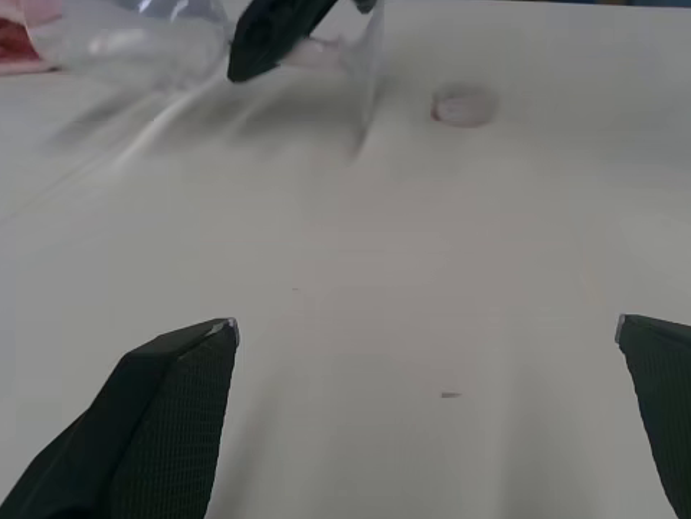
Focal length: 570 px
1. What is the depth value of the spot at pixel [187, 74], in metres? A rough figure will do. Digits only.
0.34
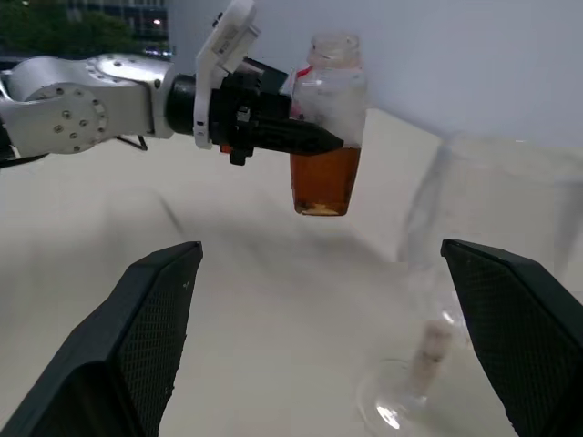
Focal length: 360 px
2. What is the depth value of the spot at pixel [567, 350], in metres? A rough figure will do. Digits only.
0.06
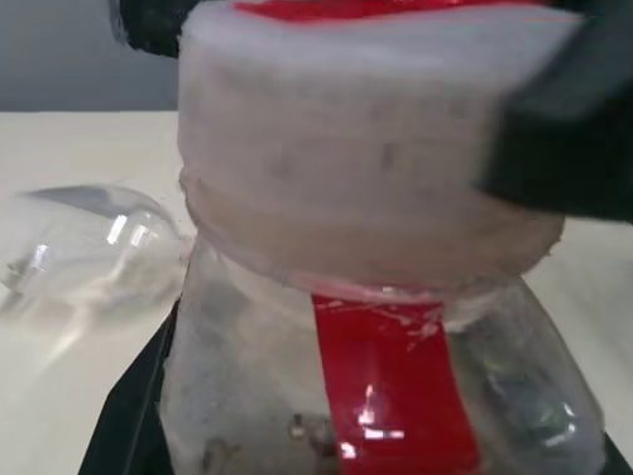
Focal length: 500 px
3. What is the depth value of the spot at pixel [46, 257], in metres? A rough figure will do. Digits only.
0.26
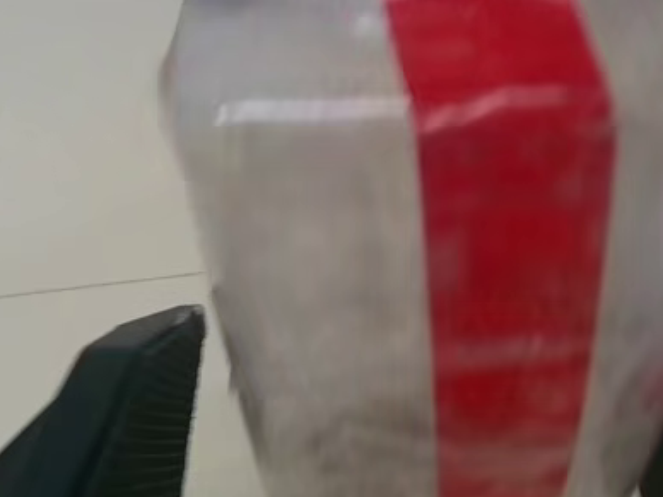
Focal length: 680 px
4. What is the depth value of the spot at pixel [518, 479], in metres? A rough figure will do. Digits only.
0.06
